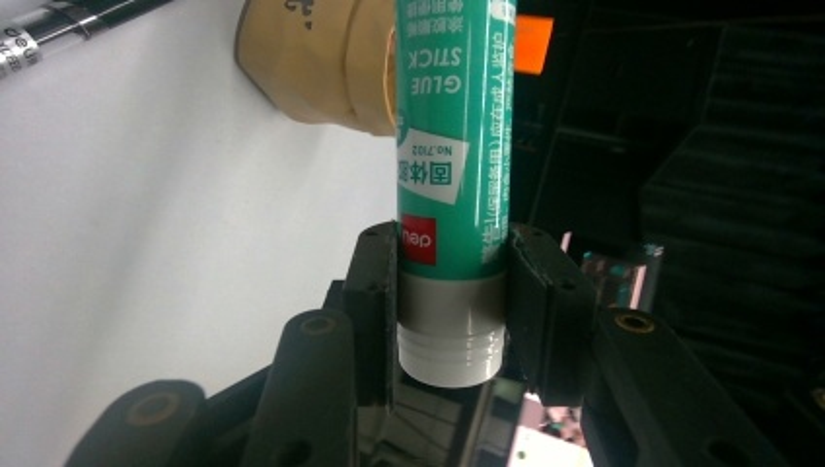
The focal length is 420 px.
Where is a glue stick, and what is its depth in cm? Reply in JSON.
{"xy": [454, 34], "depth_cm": 6.8}
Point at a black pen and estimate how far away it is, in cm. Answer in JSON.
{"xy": [65, 24], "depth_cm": 12.1}
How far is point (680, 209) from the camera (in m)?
2.667
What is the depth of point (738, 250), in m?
2.649
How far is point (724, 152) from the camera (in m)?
2.588
